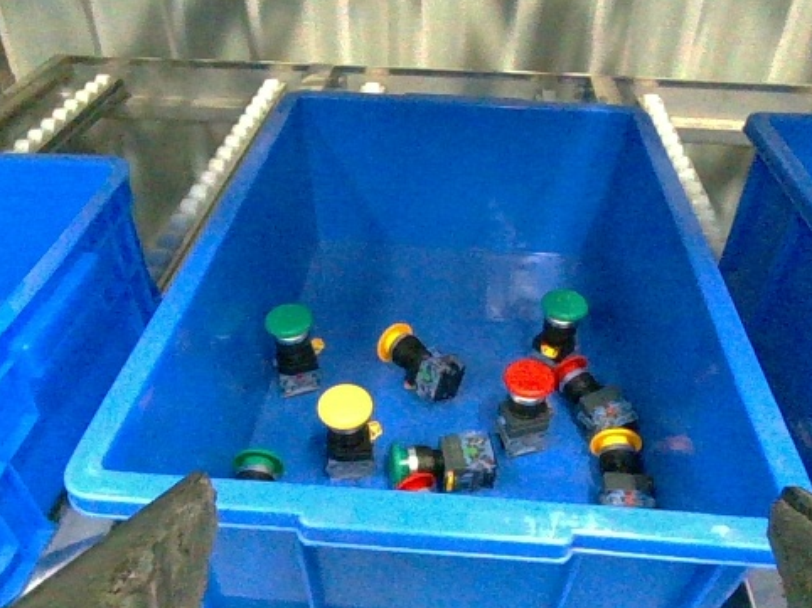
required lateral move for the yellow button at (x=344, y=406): Left
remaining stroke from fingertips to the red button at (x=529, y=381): 358 mm
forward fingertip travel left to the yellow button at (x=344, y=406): 325 mm
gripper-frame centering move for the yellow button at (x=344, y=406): Left: 66 mm and down: 209 mm
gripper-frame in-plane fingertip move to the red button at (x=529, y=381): Right: 73 mm and down: 208 mm
